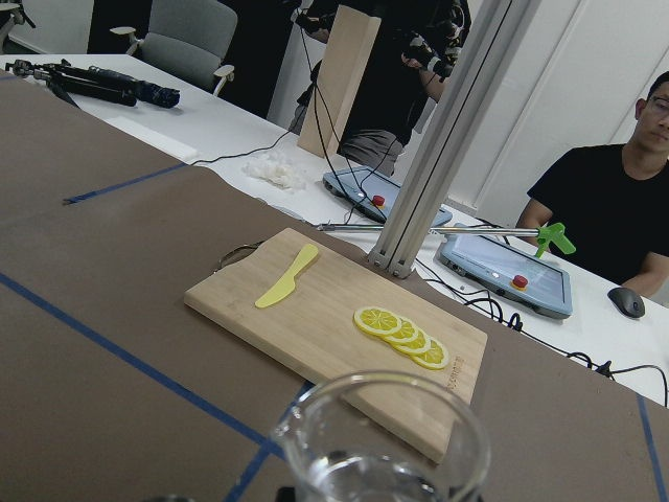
(1) the surface at (557, 71) or the surface at (501, 367) nearer to camera
Solution: the surface at (501, 367)
(2) what depth is the surface at (259, 126) at
Solution: 145.4cm
(3) Which is at less depth: the surface at (184, 221) or the surface at (539, 295)?
Solution: the surface at (184, 221)
(4) Measure how far the surface at (184, 221) and the surface at (259, 126) are from each other.
Solution: 83.2cm
